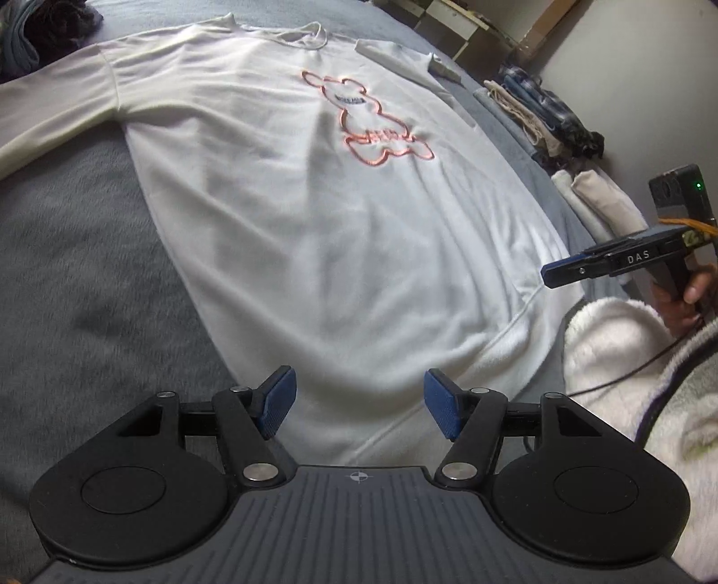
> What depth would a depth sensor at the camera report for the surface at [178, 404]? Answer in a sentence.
The surface at [178, 404] sits about 8.3 centimetres away.
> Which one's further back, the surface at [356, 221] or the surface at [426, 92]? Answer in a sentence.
The surface at [426, 92] sits farther back.
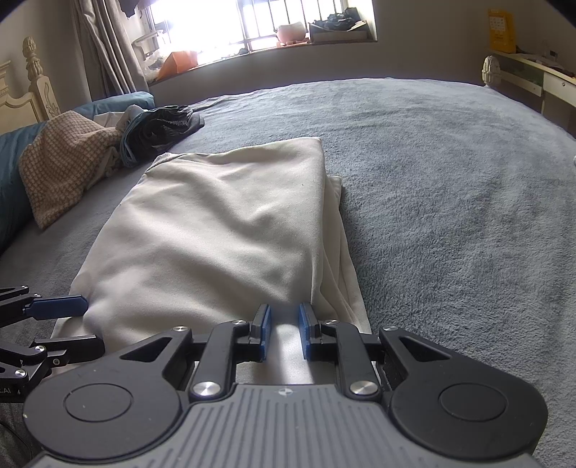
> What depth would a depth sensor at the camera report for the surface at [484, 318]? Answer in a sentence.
The surface at [484, 318] sits about 13.7 centimetres away.
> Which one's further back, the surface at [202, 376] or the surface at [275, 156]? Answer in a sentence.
The surface at [275, 156] sits farther back.
